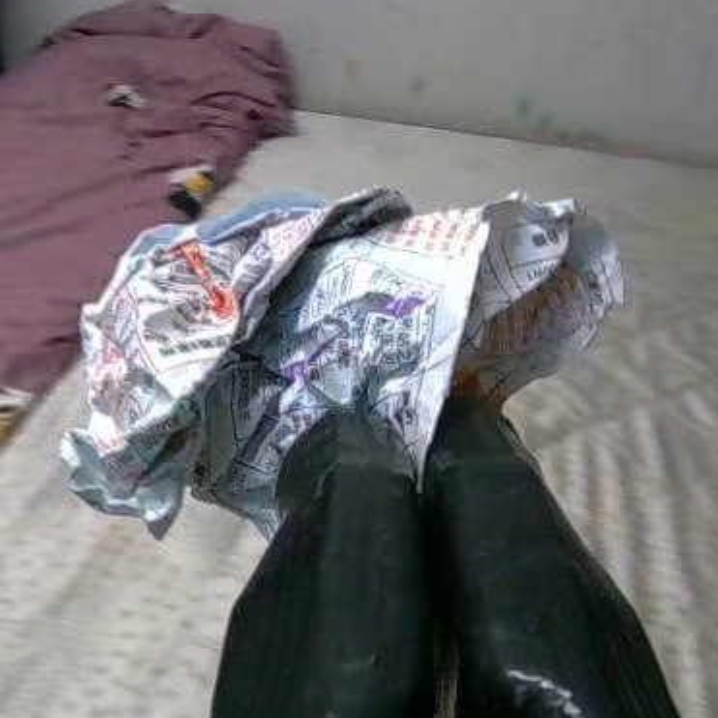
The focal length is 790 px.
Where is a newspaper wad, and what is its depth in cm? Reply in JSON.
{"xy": [277, 312], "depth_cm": 11.8}
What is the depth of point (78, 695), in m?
0.476
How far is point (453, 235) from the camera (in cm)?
10.8
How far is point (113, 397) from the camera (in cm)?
11.7
